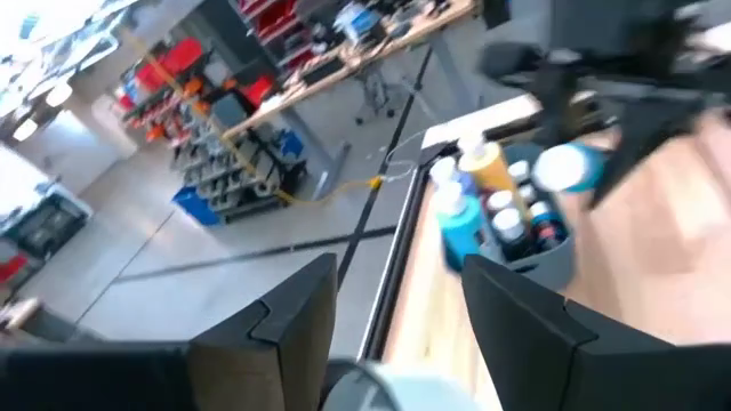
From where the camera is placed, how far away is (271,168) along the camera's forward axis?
119.94 inches

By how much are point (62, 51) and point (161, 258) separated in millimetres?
3323

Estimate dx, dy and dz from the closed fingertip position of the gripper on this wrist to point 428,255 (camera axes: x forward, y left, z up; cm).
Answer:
(46.4, -8.3, -5.3)

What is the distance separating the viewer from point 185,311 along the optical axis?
273.4cm

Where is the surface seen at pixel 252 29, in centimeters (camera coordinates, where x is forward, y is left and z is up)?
(478.2, 150.6, 234.3)

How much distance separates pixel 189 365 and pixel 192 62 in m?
2.967

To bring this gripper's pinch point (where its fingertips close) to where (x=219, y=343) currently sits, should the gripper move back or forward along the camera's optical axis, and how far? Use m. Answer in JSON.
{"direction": "back", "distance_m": 0.050}

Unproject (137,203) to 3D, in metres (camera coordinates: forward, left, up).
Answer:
(5.350, 3.370, 0.073)

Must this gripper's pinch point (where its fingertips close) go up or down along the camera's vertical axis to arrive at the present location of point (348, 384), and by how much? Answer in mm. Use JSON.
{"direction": "down", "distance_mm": 116}

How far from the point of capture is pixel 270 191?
114.85 inches

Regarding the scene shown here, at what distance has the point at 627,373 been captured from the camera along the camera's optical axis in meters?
0.047

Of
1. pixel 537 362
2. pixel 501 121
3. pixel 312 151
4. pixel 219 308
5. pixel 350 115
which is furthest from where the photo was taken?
pixel 350 115

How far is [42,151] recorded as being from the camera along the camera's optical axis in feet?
16.993

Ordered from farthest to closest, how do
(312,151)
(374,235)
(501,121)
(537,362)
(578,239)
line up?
(312,151) → (374,235) → (501,121) → (578,239) → (537,362)

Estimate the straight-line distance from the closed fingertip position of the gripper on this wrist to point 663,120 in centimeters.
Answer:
20.5

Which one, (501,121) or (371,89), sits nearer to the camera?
(501,121)

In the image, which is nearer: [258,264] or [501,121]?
[501,121]

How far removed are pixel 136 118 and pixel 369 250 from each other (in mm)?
2296

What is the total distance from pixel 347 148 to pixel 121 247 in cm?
332.2

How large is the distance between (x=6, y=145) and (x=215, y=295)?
4.623m

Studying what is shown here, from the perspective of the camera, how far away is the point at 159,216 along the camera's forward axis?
15.613ft

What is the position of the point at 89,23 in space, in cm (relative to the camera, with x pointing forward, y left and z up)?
(465.5, 355.4, 236.4)

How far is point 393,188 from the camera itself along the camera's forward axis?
2427 millimetres

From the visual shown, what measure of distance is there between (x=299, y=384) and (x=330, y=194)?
2.786 metres

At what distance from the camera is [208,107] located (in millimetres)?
2503

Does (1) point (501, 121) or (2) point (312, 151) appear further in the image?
(2) point (312, 151)

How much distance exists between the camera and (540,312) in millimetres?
68
